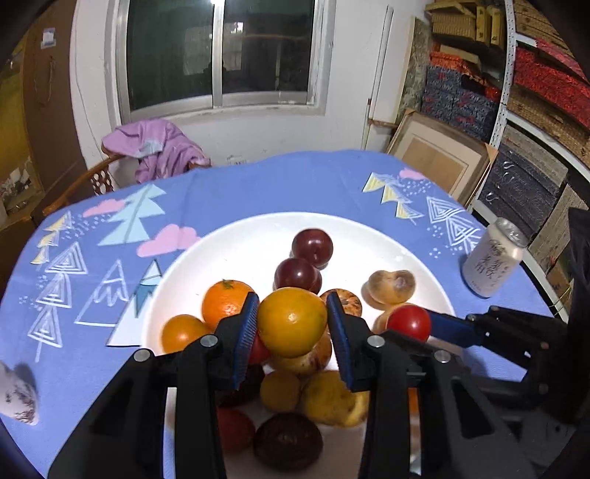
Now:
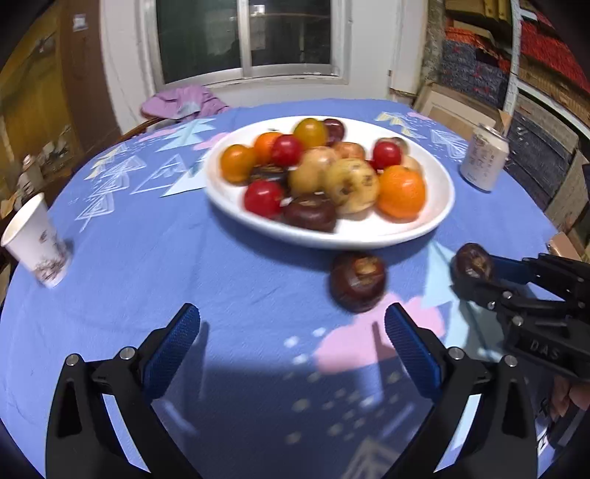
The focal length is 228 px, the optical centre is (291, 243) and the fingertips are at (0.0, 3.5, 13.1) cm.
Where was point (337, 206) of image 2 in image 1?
[320, 423]
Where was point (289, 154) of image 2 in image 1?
[257, 352]
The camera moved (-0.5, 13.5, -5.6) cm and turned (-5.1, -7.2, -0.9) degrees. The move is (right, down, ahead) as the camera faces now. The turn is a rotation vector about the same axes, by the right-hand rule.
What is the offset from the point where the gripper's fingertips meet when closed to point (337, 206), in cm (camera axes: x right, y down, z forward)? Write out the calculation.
Match in image 1: (320, 423)
Lens distortion: too large to triangulate
Depth ≈ 17.4 cm
Right of the camera = (x − centre x) × depth / focal length = (337 − 291) × 17.4 / 228 = 3.5 cm
Down from the camera = (y − centre y) × depth / focal length = (206 − 243) × 17.4 / 228 = -2.8 cm
Offset = (right, down, depth) − fingertips = (3.5, -2.8, 17.4) − (0.0, 3.5, 13.1) = (3.5, -6.3, 4.3) cm
Between the fingers? no
